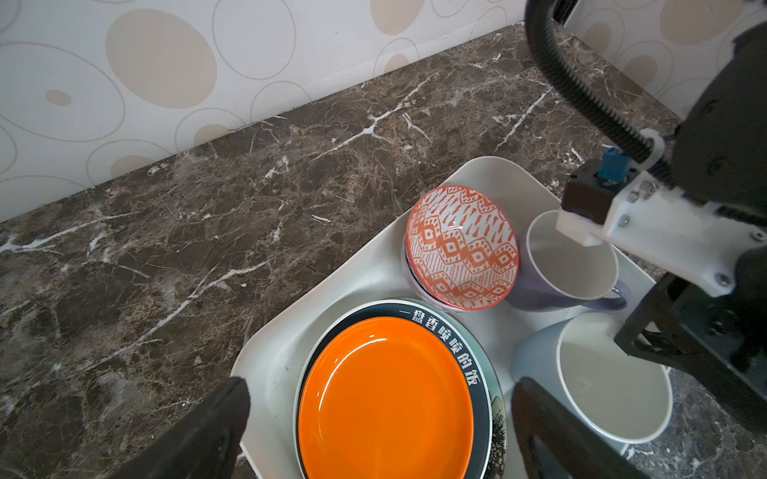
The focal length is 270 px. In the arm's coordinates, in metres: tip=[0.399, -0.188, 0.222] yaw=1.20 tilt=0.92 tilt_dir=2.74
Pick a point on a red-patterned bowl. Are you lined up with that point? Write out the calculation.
Red-patterned bowl: pixel (460, 244)
Going straight down, the gripper lands at: (370, 386)
Error right in the image ≈ 0.103 m
Error up in the image ≈ 0.133 m
Image right, in the arm's axes = (cos(yaw), sin(yaw)) = (cos(1.20), sin(1.20)) = (0.362, 0.932)
Image up, in the arm's axes = (-sin(yaw), cos(yaw)) = (-0.932, 0.362)
Move = error right × image right + error up × image up = 0.103 × (0.362, 0.932) + 0.133 × (-0.932, 0.362) = (-0.087, 0.144) m
New position = tip + move = (0.399, -0.188) + (-0.087, 0.144) = (0.312, -0.044) m
Distance to move = √((-0.087)² + 0.144²) = 0.168 m
Lined up (within 0.02 m)? 0.168 ≥ 0.02, so no
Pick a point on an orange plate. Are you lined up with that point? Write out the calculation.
Orange plate: pixel (386, 398)
Going straight down, the gripper lands at: (370, 386)
Error right in the image ≈ 0.014 m
Error up in the image ≈ -0.009 m
Image right, in the arm's axes = (cos(yaw), sin(yaw)) = (cos(1.20), sin(1.20)) = (0.362, 0.932)
Image up, in the arm's axes = (-sin(yaw), cos(yaw)) = (-0.932, 0.362)
Move = error right × image right + error up × image up = 0.014 × (0.362, 0.932) + (-0.009) × (-0.932, 0.362) = (0.013, 0.010) m
New position = tip + move = (0.399, -0.188) + (0.013, 0.010) = (0.412, -0.178) m
Distance to move = √(0.013² + 0.010²) = 0.016 m
Lined up (within 0.02 m)? 0.016 < 0.02, so yes
